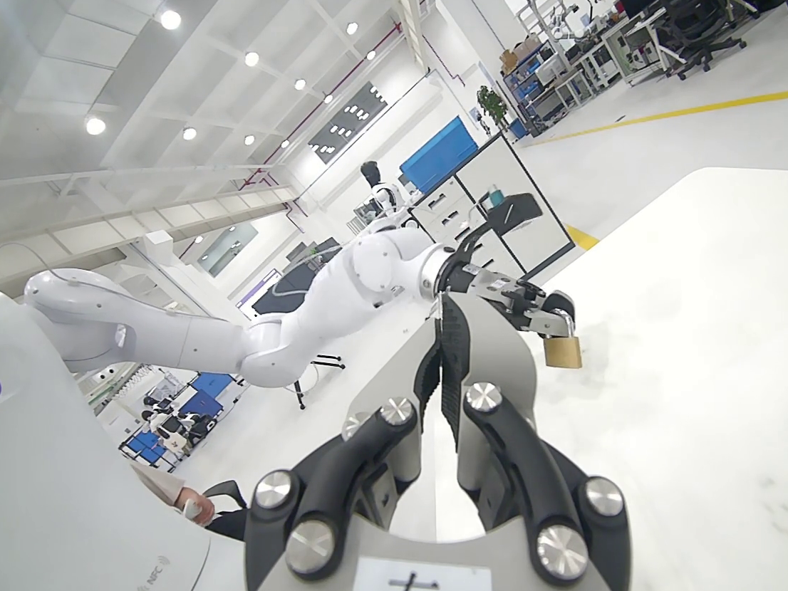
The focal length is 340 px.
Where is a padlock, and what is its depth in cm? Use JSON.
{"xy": [563, 352], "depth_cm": 39.5}
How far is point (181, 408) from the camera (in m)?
4.88
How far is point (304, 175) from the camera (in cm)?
635.9
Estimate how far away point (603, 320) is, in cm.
44.7
